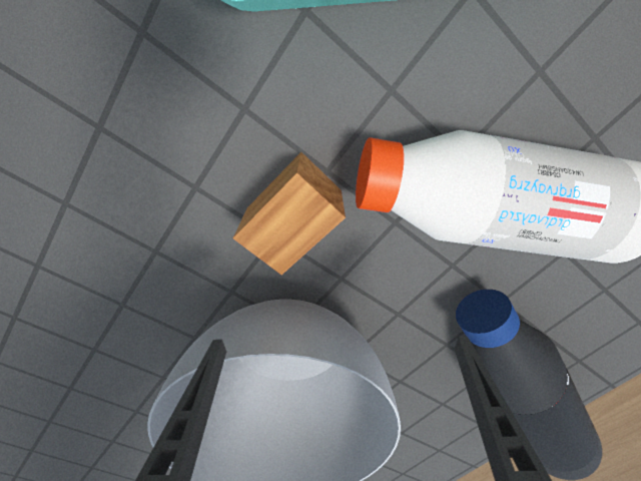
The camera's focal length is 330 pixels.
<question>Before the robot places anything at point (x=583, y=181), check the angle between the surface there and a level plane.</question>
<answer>41 deg</answer>
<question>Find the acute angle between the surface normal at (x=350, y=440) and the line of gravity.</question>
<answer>78 deg</answer>
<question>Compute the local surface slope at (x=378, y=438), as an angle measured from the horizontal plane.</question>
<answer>85 deg</answer>
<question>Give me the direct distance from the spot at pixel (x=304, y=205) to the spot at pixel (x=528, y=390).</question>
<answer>15.7 cm</answer>
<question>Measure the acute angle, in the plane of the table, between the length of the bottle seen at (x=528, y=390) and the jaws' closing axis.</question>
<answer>57 deg</answer>
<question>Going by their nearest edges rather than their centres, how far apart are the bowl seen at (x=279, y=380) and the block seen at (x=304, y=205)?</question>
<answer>1.9 cm</answer>
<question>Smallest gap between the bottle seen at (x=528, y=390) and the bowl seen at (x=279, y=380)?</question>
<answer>4.8 cm</answer>
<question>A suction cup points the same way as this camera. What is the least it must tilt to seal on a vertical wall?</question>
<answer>61 deg</answer>
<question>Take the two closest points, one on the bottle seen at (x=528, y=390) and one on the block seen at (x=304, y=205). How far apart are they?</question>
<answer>9.4 cm</answer>
